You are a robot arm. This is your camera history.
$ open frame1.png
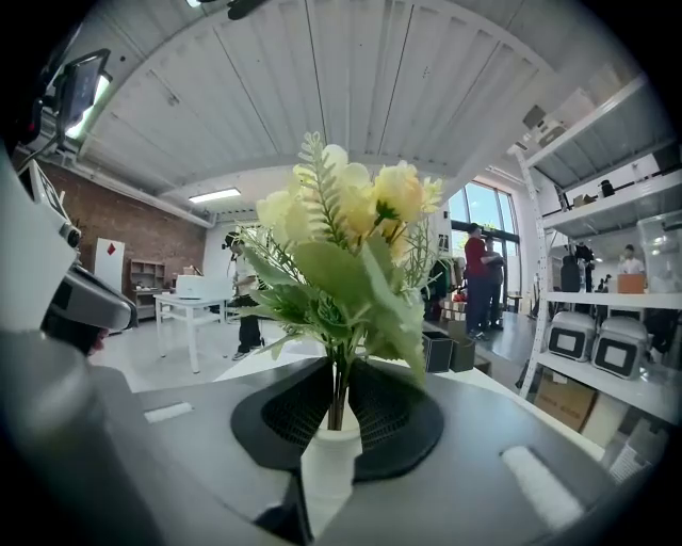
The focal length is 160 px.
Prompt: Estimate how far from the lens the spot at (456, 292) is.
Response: 3.18 meters

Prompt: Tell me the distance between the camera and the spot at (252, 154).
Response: 1.85 meters

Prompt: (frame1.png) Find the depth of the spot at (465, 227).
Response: 3.88 meters

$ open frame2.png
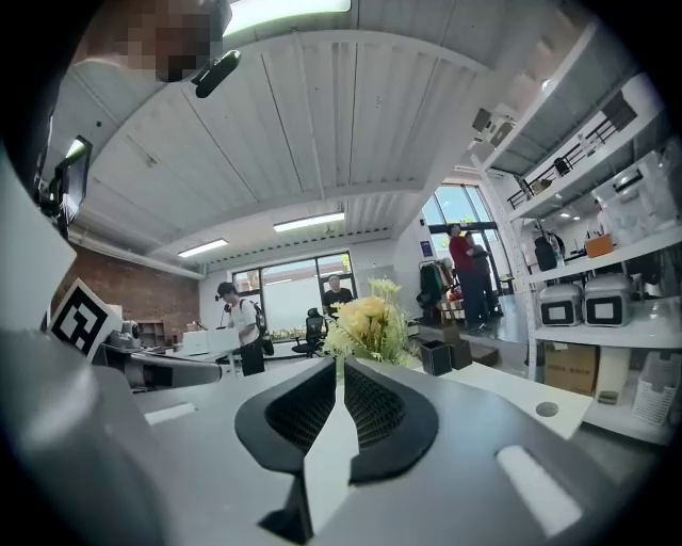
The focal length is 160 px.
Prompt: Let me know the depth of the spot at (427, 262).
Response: 3.83 meters

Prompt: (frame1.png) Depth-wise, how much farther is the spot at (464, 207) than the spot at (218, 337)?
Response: 1.62 meters

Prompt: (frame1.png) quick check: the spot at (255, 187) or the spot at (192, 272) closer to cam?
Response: The spot at (192, 272)

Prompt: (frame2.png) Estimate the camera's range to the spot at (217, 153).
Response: 1.24 meters

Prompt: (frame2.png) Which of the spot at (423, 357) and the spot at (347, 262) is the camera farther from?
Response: The spot at (347, 262)

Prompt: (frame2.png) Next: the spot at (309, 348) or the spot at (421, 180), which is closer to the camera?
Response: The spot at (421, 180)

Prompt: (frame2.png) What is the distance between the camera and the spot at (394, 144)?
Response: 1.63 meters

